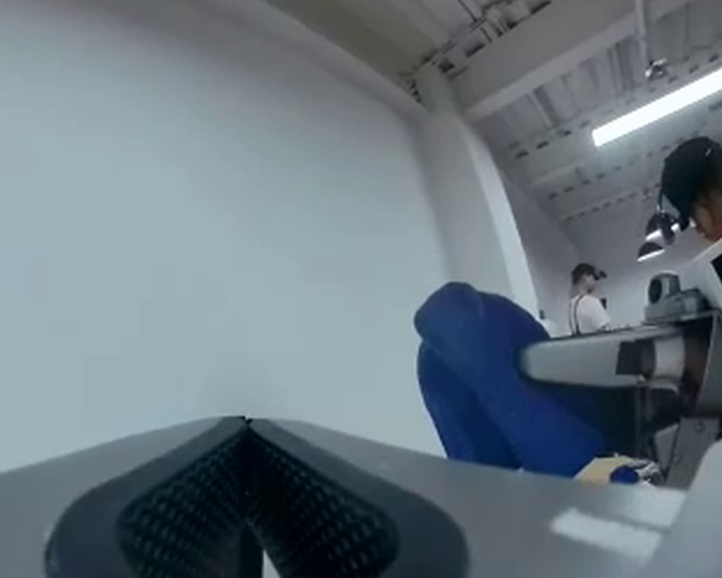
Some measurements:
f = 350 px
the depth at the spot at 510,1 in centimetres? Round it. Leave out the unit.

198

What is the distance between the spot at 33,58 and the spot at 107,24, measured point to point in centimetres? Round it. Leave out the unit.

34

Between the spot at 357,415 and the spot at 202,137, which is further from where the shot was taken?

spot at 357,415

the depth at the spot at 107,24 in centimetres? Round it. Leave out the unit.

78

How distant is the spot at 510,1 from the spot at 204,139 in centimetres? Round it. Leave out the unit.

232

what depth is the spot at 33,58 at
In centimetres, please. Round it. Leave out the unit.

57

Please tell me the depth of the spot at 204,139 as seen from the camera. In centimetres, please. Round it. Leave out the unit.

101

Could you estimate how far the spot at 281,320 is from the camera in centimetres? Round it. Leave out the unit.

107

